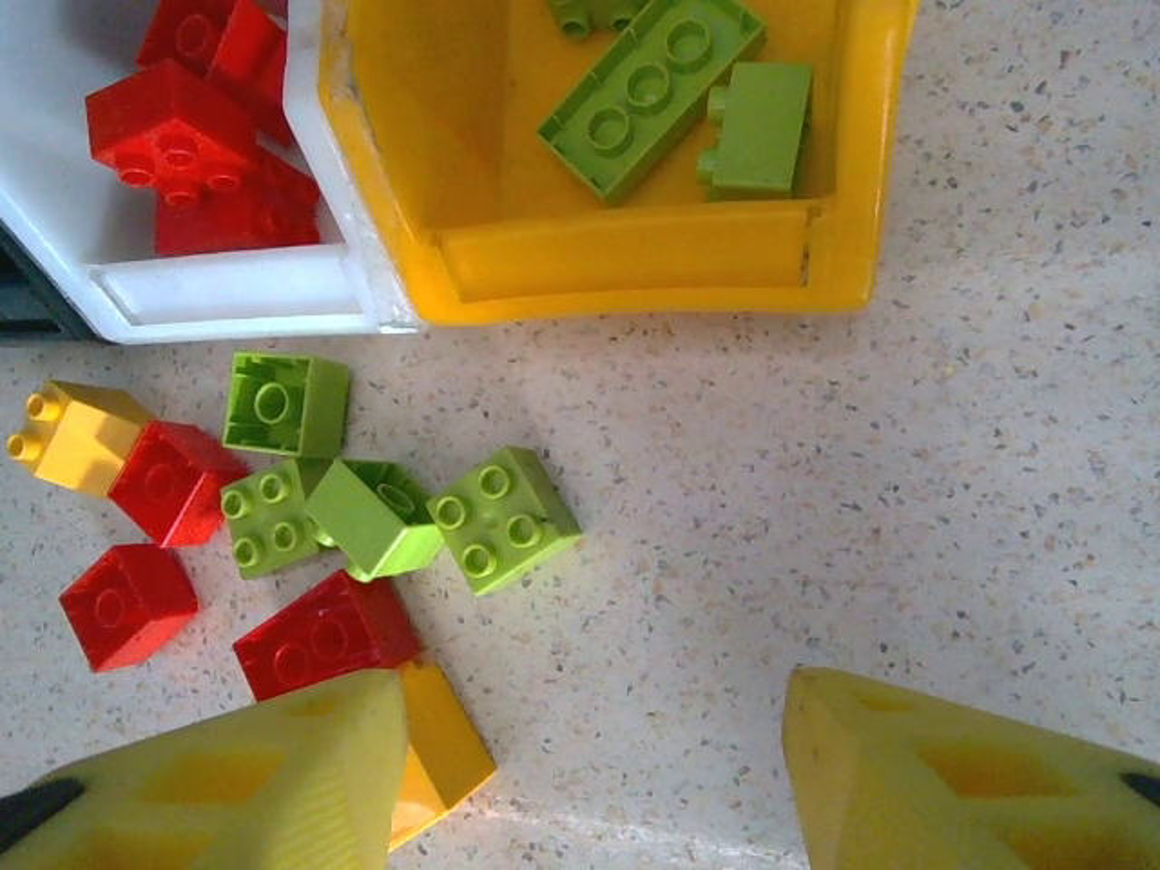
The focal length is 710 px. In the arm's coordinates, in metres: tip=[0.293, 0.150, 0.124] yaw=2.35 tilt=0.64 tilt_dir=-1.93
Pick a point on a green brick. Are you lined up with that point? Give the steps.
Green brick: at (635, 107)
Spot straight below the gripper: (712, 609)
Gap right in the image ≈ -0.015 m
Gap up in the image ≈ 0.143 m
Image right, in the arm's axes = (cos(yaw), sin(yaw)) = (cos(2.35), sin(2.35)) = (-0.703, 0.711)
Image up, in the arm's axes = (-sin(yaw), cos(yaw)) = (-0.711, -0.703)
Move = gap right × image right + gap up × image up = -0.015 × (-0.703, 0.711) + 0.143 × (-0.711, -0.703) = (-0.091, -0.111) m
Goal = tip + move = (0.293, 0.150) + (-0.091, -0.111) = (0.202, 0.039) m
Length of the move = √((-0.091)² + (-0.111)²) = 0.144 m
Lined up (within 0.02 m)? 0.144 ≥ 0.02, so no
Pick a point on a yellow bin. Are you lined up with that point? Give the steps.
Yellow bin: at (437, 89)
Spot straight below the gripper: (712, 609)
Gap right in the image ≈ -0.061 m
Gap up in the image ≈ 0.139 m
Image right, in the arm's axes = (cos(yaw), sin(yaw)) = (cos(2.35), sin(2.35)) = (-0.703, 0.711)
Image up, in the arm's axes = (-sin(yaw), cos(yaw)) = (-0.711, -0.703)
Move = gap right × image right + gap up × image up = -0.061 × (-0.703, 0.711) + 0.139 × (-0.711, -0.703) = (-0.056, -0.141) m
Goal = tip + move = (0.293, 0.150) + (-0.056, -0.141) = (0.237, 0.009) m
Length of the move = √((-0.056)² + (-0.141)²) = 0.152 m
Lined up (within 0.02 m)? 0.152 ≥ 0.02, so no
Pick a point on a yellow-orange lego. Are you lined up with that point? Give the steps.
Yellow-orange lego: at (78, 435)
Spot straight below the gripper: (712, 609)
Gap right in the image ≈ -0.216 m
Gap up in the image ≈ 0.056 m
Image right, in the arm's axes = (cos(yaw), sin(yaw)) = (cos(2.35), sin(2.35)) = (-0.703, 0.711)
Image up, in the arm's axes = (-sin(yaw), cos(yaw)) = (-0.711, -0.703)
Move = gap right × image right + gap up × image up = -0.216 × (-0.703, 0.711) + 0.056 × (-0.711, -0.703) = (0.112, -0.193) m
Goal = tip + move = (0.293, 0.150) + (0.112, -0.193) = (0.405, -0.043) m
Length of the move = √(0.112² + (-0.193)²) = 0.223 m
Lined up (within 0.02 m)? 0.223 ≥ 0.02, so no
